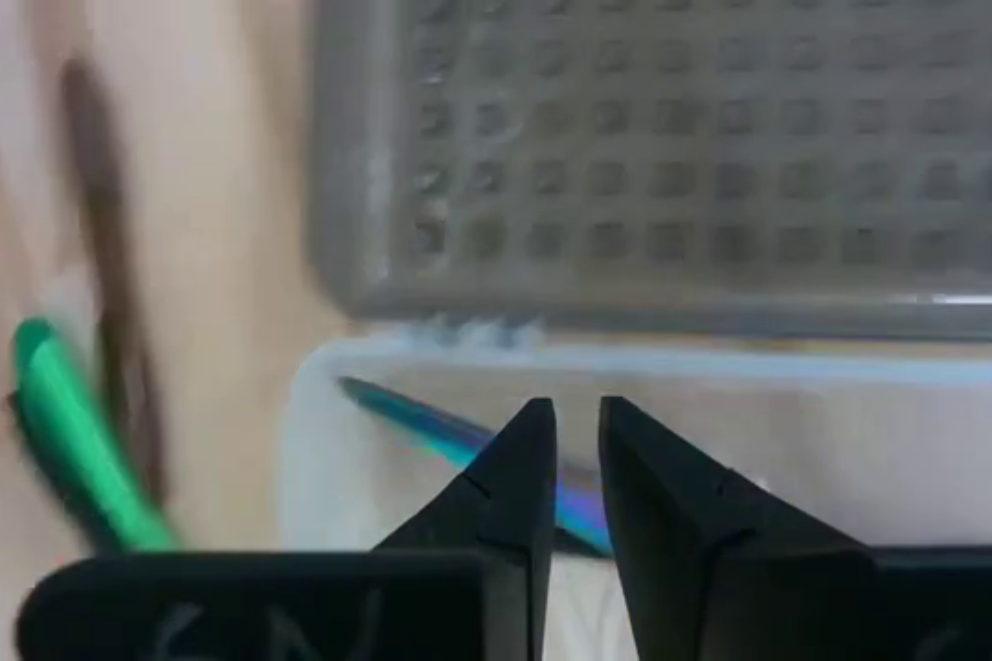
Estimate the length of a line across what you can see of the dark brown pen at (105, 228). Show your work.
Real size ≈ 13.6 cm
Edges: (80, 60), (144, 485)
Apparent size = √((144 - 80)² + (485 - 60)²) = 430 px
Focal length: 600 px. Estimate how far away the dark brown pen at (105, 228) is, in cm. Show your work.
Distance = focal length × real size / apparent size = 600 × 13.6 / 430 = 19.0 cm
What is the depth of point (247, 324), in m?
0.181
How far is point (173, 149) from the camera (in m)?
0.184
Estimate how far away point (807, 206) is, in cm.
15.9
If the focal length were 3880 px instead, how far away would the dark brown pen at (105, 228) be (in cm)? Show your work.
Distance = focal length × real size / apparent size = 3880 × 13.6 / 430 = 122.7 cm
